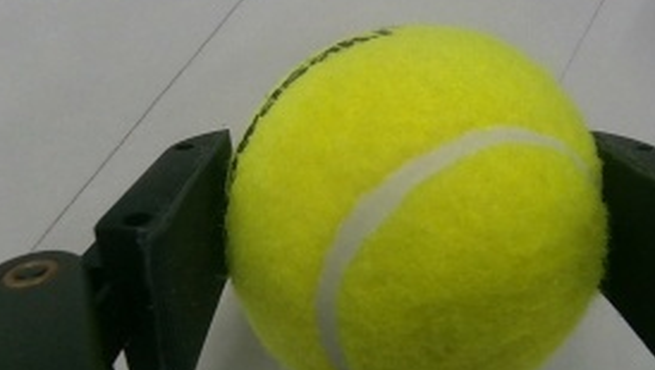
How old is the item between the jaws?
I can't tell its age from the photo.

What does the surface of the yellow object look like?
It looks fuzzy, with a pale curved seam line and a dark dashed-looking mark near its upper left edge.

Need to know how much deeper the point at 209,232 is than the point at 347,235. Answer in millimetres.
approximately 21 millimetres

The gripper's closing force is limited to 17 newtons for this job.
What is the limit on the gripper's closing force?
17 newtons

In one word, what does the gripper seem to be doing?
Grasping

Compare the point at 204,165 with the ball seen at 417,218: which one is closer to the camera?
the ball seen at 417,218

